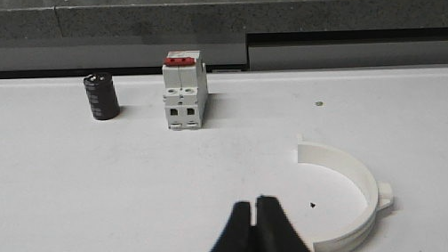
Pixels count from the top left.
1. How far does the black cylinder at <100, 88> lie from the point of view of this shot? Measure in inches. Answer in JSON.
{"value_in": 18.7}
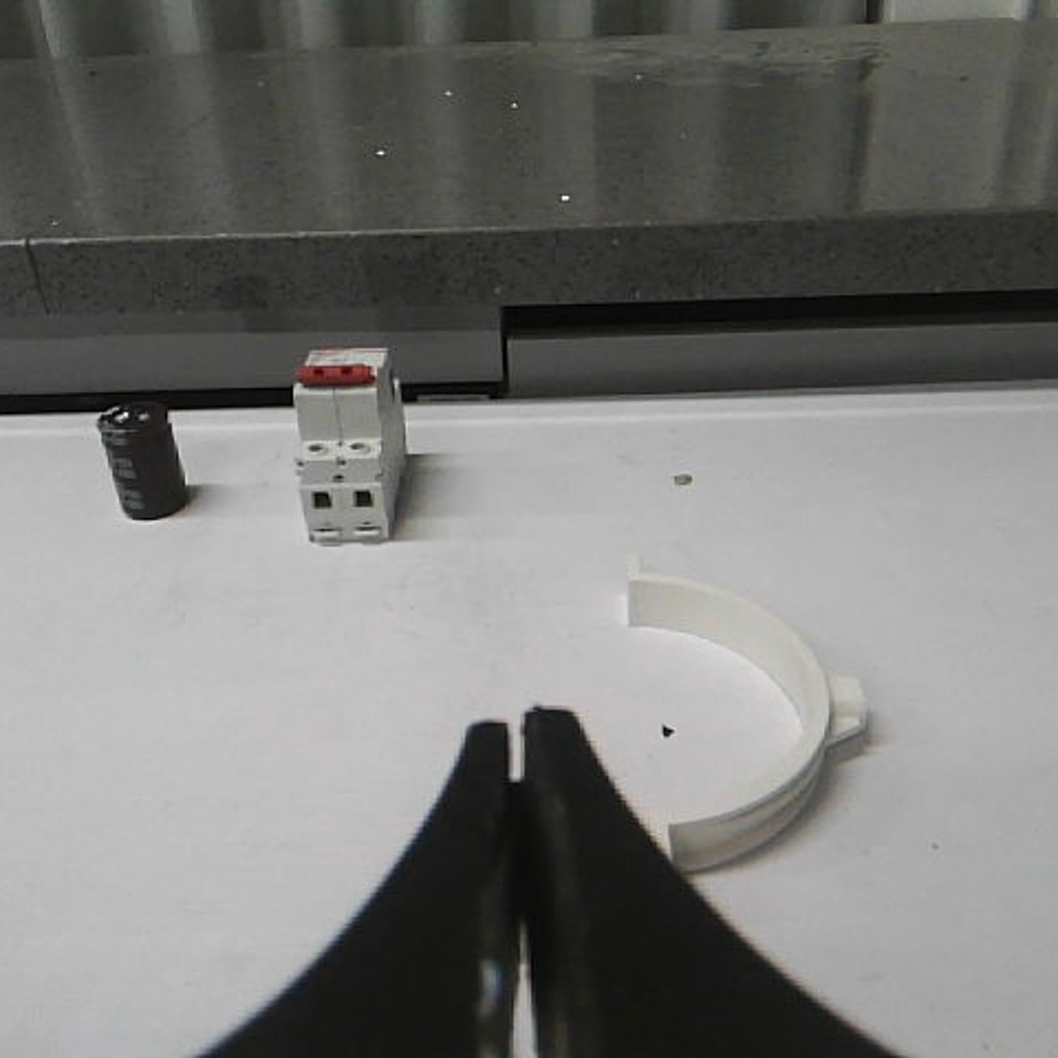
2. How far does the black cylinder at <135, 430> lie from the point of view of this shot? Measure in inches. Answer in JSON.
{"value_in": 18.7}
